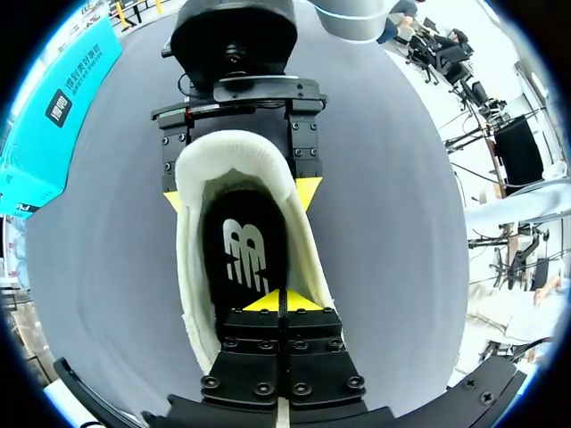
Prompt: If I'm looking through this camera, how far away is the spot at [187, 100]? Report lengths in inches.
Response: Roughly 4.4 in

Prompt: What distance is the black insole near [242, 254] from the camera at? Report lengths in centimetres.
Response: Roughly 12.7 cm

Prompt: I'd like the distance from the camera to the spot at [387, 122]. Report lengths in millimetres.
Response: Roughly 228 mm

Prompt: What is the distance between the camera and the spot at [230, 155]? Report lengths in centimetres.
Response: Roughly 6.4 cm

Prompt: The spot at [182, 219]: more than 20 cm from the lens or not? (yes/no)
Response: No

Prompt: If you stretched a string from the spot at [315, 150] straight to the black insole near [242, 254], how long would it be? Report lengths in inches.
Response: Roughly 3.6 in

